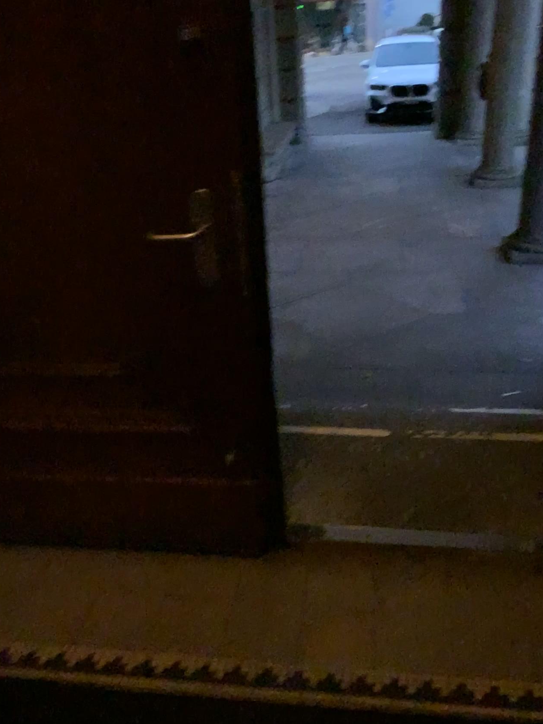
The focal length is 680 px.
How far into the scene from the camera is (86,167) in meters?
1.63

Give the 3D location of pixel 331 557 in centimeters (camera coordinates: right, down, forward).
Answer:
(18, 60, 208)

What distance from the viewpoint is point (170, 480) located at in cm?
201

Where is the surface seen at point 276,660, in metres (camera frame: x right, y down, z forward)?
(0.01, 0.77, 1.77)

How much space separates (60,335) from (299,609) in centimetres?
101

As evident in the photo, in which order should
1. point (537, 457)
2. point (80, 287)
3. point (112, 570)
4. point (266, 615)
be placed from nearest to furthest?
point (80, 287), point (266, 615), point (112, 570), point (537, 457)

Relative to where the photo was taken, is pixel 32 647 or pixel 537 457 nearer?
pixel 32 647

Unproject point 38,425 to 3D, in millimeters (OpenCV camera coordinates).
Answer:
(-679, 185, 2001)

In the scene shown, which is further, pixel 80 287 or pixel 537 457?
pixel 537 457

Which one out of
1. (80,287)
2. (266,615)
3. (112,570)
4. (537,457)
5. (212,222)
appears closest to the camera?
(212,222)

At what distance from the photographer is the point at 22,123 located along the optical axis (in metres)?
1.61

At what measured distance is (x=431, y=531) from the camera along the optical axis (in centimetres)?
210

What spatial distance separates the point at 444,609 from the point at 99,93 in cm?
159

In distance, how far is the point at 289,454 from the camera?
8.34 ft

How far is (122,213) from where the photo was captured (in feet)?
5.45

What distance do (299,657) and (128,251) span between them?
1.13 metres

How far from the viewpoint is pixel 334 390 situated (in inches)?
178

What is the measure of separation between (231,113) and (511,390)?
132 inches

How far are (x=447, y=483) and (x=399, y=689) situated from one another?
2.63ft

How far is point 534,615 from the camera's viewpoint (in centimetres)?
184

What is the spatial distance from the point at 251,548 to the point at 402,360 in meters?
2.90

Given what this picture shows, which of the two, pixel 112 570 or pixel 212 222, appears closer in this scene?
pixel 212 222

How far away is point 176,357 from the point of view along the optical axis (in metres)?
1.83
